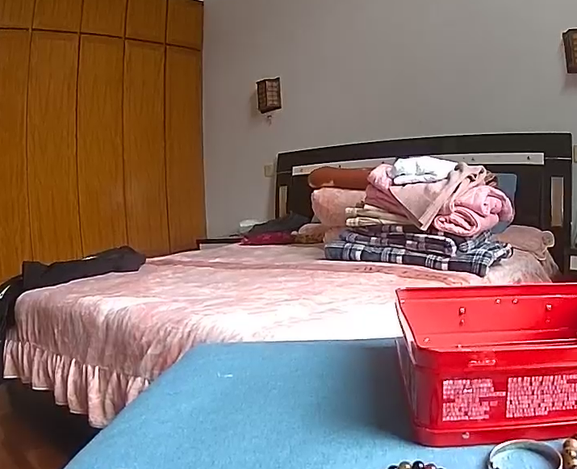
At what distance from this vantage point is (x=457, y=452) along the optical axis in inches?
11.21

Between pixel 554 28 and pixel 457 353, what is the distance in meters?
2.67

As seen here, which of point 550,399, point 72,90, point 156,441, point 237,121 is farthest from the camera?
point 237,121

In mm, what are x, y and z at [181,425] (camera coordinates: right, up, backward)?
(-87, -146, -362)

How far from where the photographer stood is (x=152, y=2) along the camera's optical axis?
364.6cm

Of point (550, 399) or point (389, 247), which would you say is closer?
point (550, 399)

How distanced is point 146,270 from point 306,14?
7.790ft

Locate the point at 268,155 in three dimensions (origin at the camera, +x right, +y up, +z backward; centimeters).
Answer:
(-15.6, 59.1, -366.6)

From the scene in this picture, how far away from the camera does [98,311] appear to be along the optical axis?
1.19 meters

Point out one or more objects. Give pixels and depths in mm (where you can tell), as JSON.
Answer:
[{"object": "pink bed", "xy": [223, 303]}, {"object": "silver bangle", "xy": [524, 460]}, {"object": "wooden wardrobe", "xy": [29, 157], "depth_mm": 2979}, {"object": "open red tin box", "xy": [555, 364], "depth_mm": 279}]

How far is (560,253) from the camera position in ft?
7.36

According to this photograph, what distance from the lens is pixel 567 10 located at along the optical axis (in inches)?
87.12

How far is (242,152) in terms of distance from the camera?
3852 mm

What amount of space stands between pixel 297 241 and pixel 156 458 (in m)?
2.41

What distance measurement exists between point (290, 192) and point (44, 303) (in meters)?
2.23

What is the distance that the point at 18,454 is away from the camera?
58.52 inches

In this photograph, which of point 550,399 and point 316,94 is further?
point 316,94

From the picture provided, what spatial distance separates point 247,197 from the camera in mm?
3834
